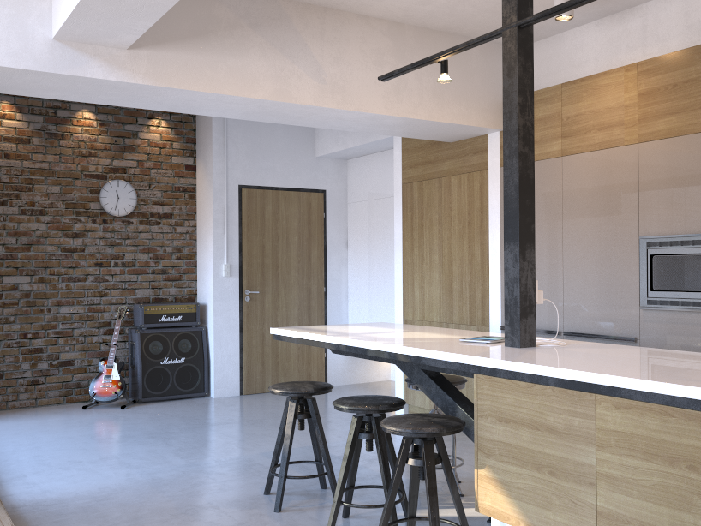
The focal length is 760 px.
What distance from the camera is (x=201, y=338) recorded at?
25.1ft

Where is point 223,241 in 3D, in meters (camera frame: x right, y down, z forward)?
(-1.27, -0.22, 7.63)

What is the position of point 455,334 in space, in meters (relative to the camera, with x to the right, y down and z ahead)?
(0.56, 0.38, 4.03)

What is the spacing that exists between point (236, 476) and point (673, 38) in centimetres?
369

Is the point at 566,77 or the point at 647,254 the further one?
the point at 566,77

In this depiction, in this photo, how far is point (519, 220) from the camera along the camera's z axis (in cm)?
330

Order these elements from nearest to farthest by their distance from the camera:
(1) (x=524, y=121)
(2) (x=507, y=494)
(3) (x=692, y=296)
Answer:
(2) (x=507, y=494) < (1) (x=524, y=121) < (3) (x=692, y=296)

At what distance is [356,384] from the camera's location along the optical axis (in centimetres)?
836

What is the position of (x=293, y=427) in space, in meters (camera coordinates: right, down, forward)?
(-0.30, 0.88, 4.06)

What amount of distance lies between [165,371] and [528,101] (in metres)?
5.14

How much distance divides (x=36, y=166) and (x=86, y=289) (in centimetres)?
123

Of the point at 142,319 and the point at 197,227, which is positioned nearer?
the point at 142,319

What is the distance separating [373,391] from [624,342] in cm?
369

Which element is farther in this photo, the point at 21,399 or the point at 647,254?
the point at 21,399

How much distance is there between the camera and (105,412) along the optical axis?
6.87 metres

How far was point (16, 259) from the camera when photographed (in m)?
7.10

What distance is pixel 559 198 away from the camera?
4967 mm

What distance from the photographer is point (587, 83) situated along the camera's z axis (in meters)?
4.76

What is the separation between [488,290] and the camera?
18.3 ft

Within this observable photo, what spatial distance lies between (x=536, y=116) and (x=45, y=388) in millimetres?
5084

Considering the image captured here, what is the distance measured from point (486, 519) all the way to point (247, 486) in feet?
4.75

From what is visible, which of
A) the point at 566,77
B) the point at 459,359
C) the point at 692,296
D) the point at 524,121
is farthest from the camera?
the point at 566,77

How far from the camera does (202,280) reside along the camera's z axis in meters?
7.83
